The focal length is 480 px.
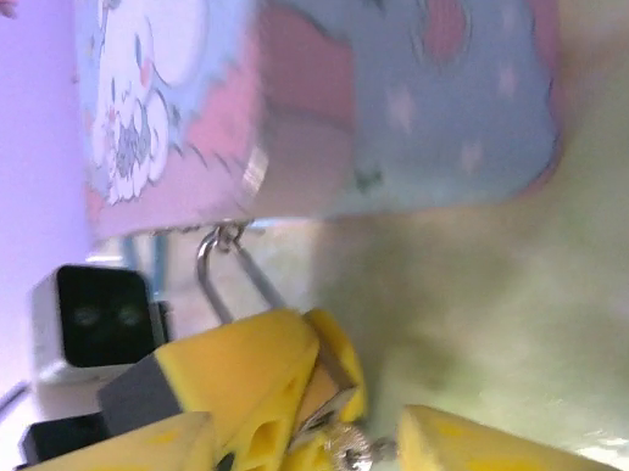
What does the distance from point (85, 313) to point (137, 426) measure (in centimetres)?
8.0

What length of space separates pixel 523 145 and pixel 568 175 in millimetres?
13

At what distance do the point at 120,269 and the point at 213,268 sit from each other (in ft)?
0.273

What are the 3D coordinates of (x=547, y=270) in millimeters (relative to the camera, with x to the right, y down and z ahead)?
(51, 8, 104)

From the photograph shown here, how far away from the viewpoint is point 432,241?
13.2cm

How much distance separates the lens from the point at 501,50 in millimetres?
93

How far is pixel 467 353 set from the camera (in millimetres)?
124

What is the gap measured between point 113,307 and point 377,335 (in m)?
0.107

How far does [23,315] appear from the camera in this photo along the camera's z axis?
63.5 cm

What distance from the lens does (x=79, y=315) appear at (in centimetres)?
17.6

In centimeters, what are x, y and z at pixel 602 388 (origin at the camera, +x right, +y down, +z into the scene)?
(5.8, 3.1, 9.6)

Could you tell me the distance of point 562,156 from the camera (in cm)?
10.0

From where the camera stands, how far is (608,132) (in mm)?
92

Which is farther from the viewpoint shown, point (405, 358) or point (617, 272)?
point (405, 358)

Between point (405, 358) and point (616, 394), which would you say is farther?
point (405, 358)

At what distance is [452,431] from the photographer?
78 mm

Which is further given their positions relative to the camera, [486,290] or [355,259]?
[355,259]

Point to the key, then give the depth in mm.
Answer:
[346,450], 136 mm
